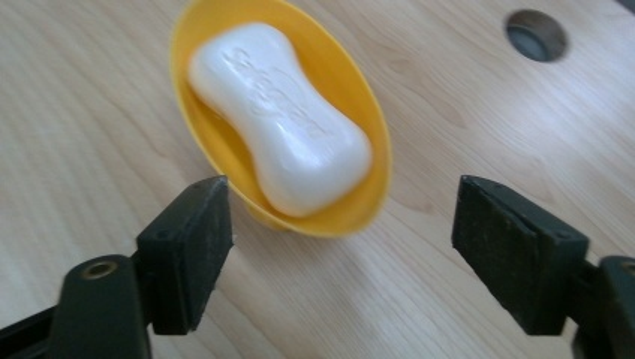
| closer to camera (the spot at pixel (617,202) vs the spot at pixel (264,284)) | the spot at pixel (264,284) |
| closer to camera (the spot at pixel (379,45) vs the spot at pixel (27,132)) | the spot at pixel (27,132) |
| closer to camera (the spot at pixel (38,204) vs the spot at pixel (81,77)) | the spot at pixel (38,204) |
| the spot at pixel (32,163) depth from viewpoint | 6.8 inches |
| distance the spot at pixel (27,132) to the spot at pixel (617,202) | 13.5 inches |
